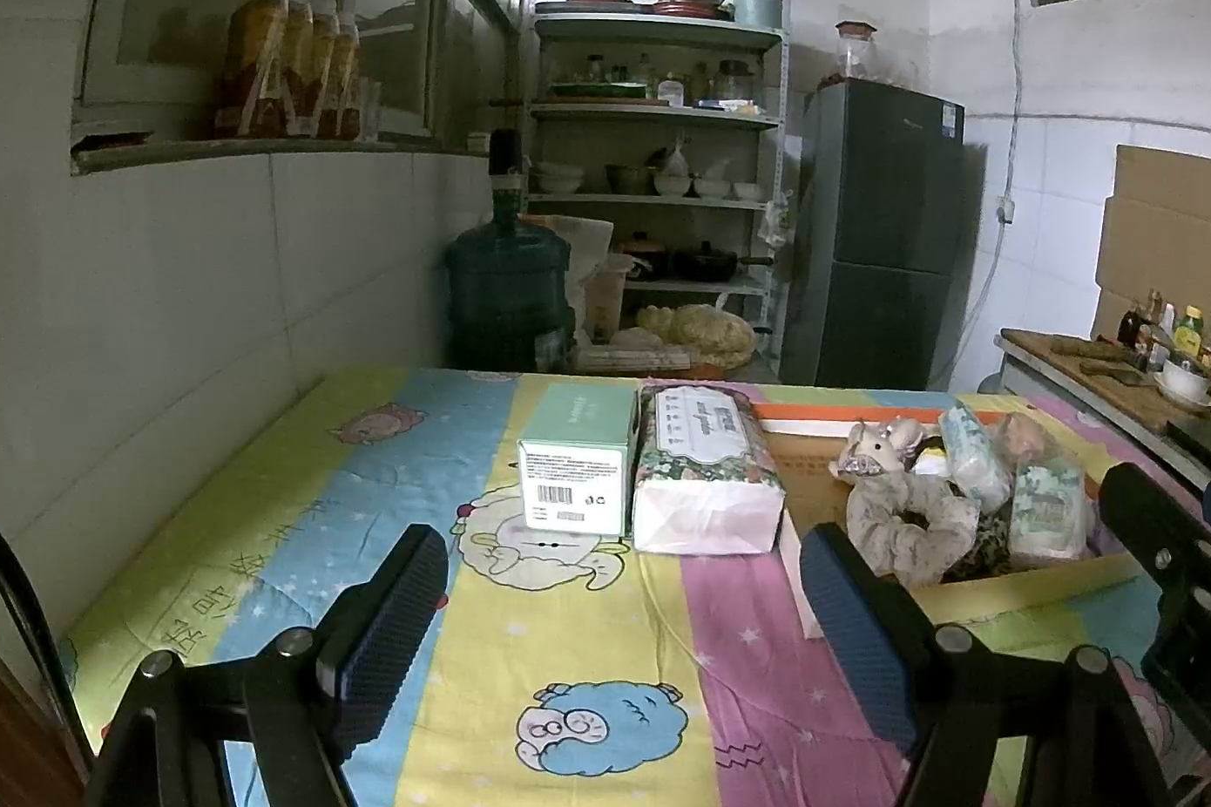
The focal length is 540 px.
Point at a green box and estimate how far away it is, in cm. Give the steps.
Position in the image: (576, 465)
Edges: (518, 453), (634, 460)
Size in pixels = sqrt((634 - 518)^2 + (460 - 453)^2) = 116 px
Real size ≈ 6.9 cm
Depth = focal length * real size / size in pixels = 540 * 6.9 / 116 = 32.1 cm
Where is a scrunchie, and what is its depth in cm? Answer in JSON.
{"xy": [911, 526], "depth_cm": 29.5}
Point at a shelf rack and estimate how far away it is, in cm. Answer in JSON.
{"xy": [659, 169], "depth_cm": 200.2}
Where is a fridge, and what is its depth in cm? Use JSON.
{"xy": [881, 239], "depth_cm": 186.5}
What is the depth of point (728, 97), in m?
2.021
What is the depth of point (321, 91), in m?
0.481
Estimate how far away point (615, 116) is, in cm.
195.1
